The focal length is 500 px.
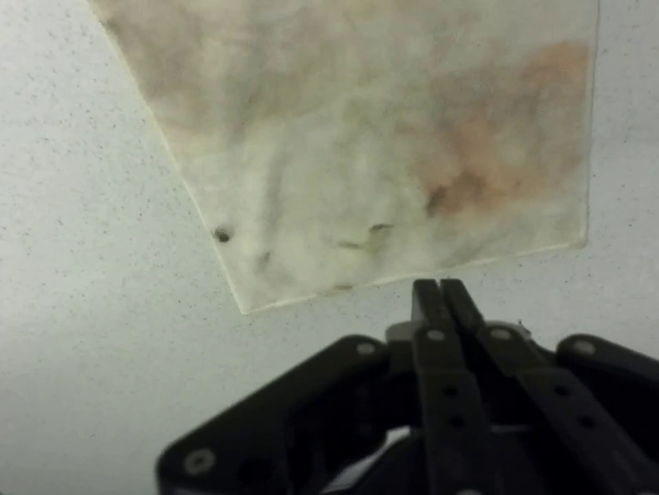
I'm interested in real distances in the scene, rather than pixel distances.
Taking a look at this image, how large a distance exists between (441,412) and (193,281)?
36.5 centimetres

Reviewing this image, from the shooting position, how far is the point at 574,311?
0.447 meters

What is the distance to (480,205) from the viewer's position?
1.254 ft

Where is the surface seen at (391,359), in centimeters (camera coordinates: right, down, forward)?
(1.5, 2.8, 12.3)

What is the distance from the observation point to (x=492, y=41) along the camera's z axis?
1.023ft

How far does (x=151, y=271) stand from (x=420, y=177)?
0.234 metres

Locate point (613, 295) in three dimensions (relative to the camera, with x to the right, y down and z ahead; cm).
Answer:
(24.9, 4.2, 43.6)

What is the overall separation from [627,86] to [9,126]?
416 mm

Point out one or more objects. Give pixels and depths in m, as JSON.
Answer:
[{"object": "cloth", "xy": [341, 137], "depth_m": 0.351}]

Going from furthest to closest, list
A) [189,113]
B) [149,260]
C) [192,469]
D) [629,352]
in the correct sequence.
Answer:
[149,260] > [189,113] > [629,352] > [192,469]

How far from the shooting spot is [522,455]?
0.089m

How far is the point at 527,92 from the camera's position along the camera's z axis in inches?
13.00

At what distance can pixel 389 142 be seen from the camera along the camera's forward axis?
35.3cm

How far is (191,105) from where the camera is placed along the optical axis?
34.0cm

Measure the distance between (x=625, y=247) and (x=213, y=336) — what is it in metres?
0.363

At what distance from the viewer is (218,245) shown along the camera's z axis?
406 millimetres

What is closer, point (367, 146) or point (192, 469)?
point (192, 469)

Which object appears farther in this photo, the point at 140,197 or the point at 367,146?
the point at 140,197
